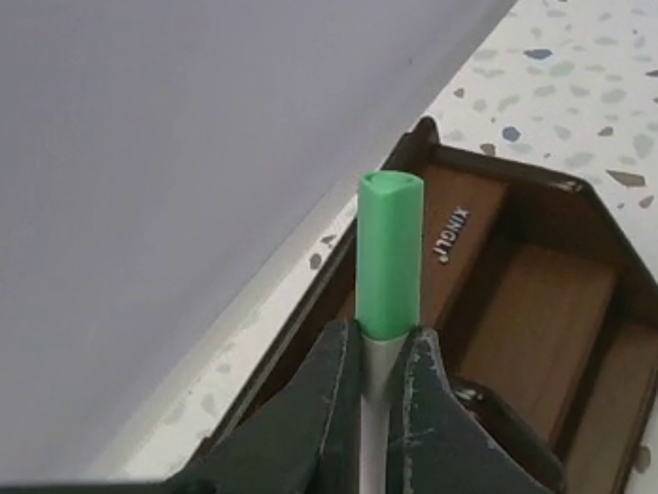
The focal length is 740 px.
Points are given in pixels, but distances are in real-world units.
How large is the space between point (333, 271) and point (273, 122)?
227mm

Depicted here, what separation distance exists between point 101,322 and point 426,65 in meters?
0.32

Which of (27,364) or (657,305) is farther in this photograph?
(27,364)

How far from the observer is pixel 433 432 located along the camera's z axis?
9.1 centimetres

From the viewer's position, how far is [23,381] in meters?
0.41

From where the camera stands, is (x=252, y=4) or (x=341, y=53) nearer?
(x=252, y=4)

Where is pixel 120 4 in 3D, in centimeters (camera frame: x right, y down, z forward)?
(-10.4, -12.3, 38.3)

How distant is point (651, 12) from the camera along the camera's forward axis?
544 mm

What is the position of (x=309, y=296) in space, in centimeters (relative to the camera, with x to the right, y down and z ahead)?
(-0.7, 1.8, 28.5)

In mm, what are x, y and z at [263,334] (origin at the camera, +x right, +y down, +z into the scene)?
(-39, 53, 466)

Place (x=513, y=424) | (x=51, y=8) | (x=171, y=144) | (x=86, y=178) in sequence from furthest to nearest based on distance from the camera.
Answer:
(x=171, y=144) > (x=86, y=178) > (x=51, y=8) > (x=513, y=424)

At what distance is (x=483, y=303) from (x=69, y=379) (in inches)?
9.64

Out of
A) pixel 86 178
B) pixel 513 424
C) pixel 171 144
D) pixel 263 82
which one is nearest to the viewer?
pixel 513 424

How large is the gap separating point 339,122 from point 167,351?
19.9 centimetres

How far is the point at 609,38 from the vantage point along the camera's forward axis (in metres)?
0.54

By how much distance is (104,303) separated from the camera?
0.44m

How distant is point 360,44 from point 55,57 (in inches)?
9.13

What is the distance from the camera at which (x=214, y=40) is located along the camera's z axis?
0.43m

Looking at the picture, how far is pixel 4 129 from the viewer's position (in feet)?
1.19

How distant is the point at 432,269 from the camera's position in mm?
292

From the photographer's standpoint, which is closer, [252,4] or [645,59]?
[252,4]

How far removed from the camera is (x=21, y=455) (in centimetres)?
42.8

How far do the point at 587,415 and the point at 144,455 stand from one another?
0.25 m
